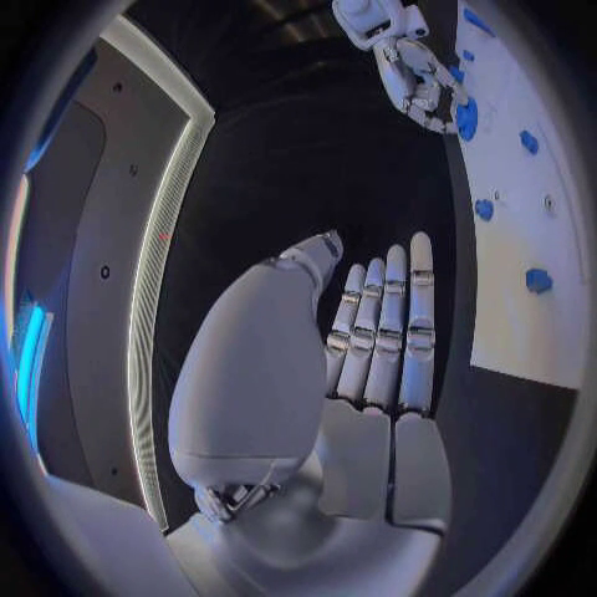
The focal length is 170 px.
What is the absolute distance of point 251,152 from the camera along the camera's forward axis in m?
0.749

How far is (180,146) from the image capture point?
0.876m

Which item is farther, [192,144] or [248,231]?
[192,144]

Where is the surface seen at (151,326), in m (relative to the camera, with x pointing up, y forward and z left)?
(-0.160, 0.958, 1.121)

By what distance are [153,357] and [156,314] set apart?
11.85 inches

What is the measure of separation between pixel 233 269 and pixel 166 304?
0.680 m

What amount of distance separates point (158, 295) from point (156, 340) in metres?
0.279

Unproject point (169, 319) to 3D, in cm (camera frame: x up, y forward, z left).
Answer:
(-9.9, 88.7, 84.5)

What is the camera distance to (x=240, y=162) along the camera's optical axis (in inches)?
30.00

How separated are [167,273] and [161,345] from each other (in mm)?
412

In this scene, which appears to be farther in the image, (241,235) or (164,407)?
(164,407)

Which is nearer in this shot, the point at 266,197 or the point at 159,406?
the point at 266,197

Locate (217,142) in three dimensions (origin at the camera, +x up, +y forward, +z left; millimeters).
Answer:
(898, 913, 602)

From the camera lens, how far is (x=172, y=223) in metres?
0.955

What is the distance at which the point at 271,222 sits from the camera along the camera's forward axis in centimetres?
62.4

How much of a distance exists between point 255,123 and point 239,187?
1.384ft

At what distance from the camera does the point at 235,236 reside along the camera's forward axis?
688mm

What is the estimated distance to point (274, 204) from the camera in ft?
2.101

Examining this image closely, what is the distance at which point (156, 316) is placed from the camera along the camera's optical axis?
99.4 cm

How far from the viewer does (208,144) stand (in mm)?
961

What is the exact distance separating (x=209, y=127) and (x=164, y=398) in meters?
1.727
